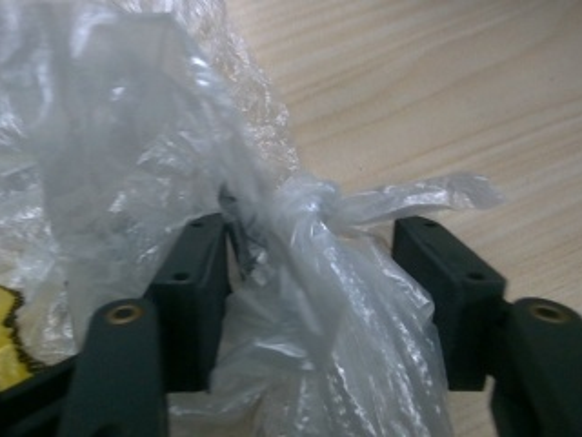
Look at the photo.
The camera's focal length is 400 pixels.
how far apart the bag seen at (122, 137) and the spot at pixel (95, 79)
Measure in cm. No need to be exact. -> 3
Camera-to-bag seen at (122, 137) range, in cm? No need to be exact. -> 12
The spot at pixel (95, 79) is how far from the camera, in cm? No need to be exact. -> 13
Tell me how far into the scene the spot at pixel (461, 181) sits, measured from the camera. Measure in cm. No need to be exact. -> 13
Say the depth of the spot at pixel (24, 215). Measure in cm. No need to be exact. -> 11
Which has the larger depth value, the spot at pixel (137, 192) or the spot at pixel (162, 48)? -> spot at pixel (162, 48)
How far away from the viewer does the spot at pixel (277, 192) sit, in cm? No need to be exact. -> 11
